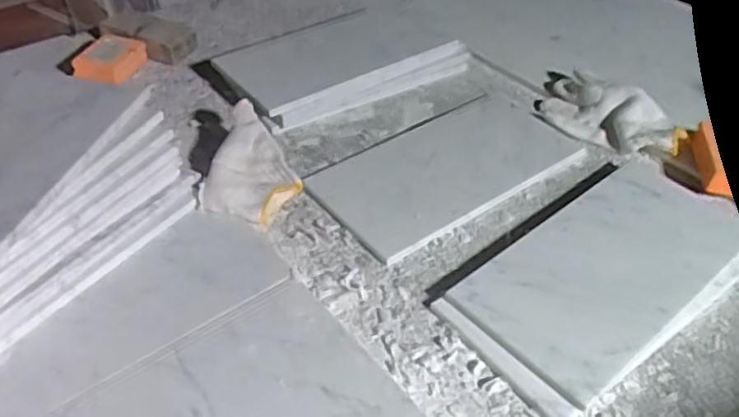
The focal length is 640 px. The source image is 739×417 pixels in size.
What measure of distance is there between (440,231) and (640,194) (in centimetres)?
22.3

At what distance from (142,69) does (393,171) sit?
412 mm

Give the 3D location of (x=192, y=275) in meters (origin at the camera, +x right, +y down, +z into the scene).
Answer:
(-0.168, 0.063, 0.604)

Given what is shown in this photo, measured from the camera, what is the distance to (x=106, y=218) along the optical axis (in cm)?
60.8

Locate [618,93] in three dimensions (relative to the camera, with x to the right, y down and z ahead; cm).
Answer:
(31.3, -14.4, 80.3)

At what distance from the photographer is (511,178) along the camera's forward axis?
0.720 metres

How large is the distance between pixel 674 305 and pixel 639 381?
8.5 centimetres

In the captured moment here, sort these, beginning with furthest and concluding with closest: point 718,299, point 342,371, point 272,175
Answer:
point 272,175
point 718,299
point 342,371

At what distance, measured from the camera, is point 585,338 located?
0.545 metres

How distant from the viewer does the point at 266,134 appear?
715 millimetres

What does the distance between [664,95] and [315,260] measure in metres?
0.619

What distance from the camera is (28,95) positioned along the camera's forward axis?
65.5cm

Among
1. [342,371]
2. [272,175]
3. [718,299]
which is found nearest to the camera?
[342,371]

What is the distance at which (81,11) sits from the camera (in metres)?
2.355

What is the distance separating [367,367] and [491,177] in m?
0.286

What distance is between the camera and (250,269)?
2.011 ft

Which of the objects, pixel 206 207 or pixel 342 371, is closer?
pixel 342 371

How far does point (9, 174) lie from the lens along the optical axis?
0.535 metres

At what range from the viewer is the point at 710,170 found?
2.333 feet

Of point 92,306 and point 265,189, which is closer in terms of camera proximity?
point 92,306

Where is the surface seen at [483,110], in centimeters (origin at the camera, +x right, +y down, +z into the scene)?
(14.9, -12.7, 83.5)

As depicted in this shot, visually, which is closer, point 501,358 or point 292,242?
point 501,358

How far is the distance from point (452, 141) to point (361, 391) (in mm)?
357
